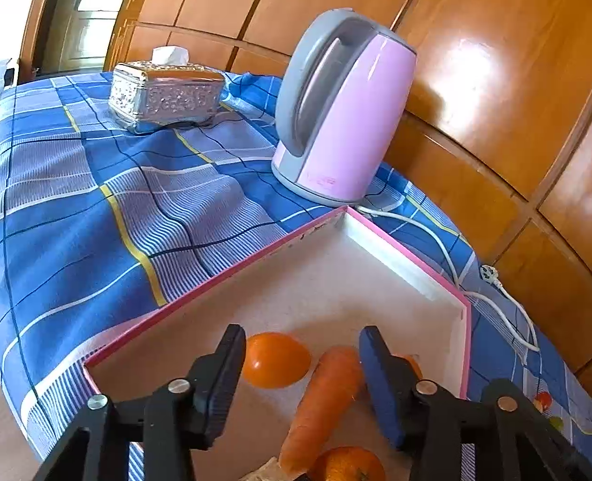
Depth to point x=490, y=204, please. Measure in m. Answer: 0.424
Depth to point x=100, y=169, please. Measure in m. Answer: 0.259
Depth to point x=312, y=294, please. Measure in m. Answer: 0.231
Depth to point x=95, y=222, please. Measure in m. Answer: 0.188
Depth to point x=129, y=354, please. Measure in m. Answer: 0.118
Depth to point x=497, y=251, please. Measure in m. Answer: 0.437
